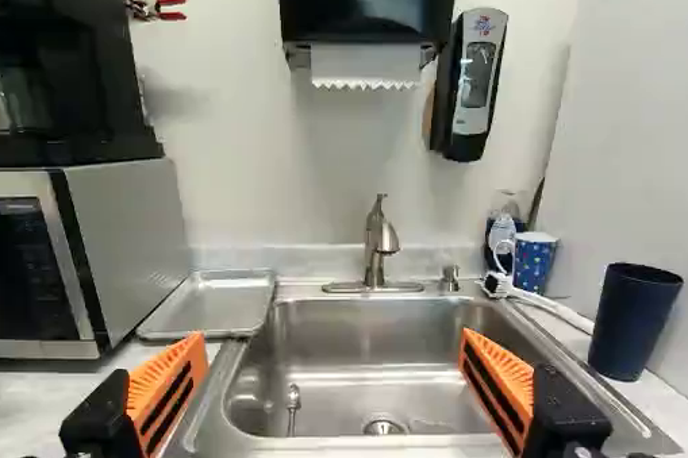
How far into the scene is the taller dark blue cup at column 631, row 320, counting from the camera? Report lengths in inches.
18.1
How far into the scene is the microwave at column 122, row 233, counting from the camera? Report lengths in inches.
22.0
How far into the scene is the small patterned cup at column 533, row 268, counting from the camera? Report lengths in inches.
29.3
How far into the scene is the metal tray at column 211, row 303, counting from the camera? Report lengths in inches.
30.1
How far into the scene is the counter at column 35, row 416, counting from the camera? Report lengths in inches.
17.3
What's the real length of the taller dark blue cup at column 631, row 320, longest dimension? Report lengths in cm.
18.2
